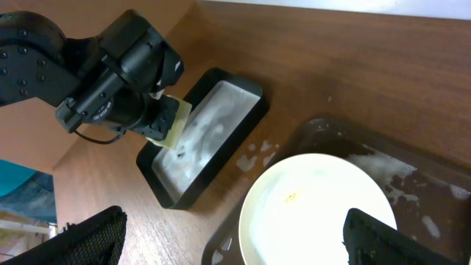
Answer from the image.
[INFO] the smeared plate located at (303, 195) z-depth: 33 centimetres
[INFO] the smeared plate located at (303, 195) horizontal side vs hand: right
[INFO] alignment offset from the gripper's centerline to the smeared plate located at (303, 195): 9 centimetres to the right, then 14 centimetres down
